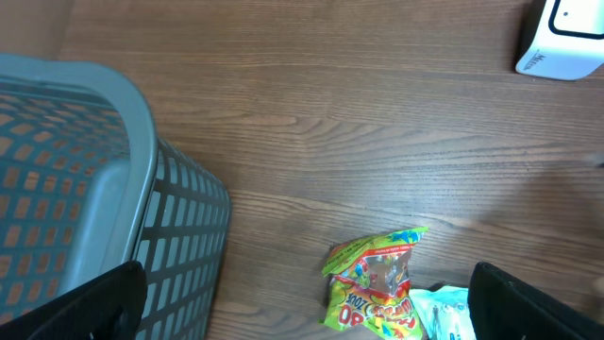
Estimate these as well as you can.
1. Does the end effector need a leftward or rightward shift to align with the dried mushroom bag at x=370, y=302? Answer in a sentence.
To grasp the dried mushroom bag at x=370, y=302, the jaws have to slide right.
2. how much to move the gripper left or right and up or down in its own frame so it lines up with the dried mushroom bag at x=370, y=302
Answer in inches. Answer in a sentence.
In the end effector's frame, pointing the fingers straight at the dried mushroom bag at x=370, y=302 calls for a shift of 3.3 in right and 9.6 in down.
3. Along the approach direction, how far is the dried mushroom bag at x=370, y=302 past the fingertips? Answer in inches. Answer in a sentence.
In the pointing direction, the distance still to close between the jaws and the dried mushroom bag at x=370, y=302 is 7.9 in.
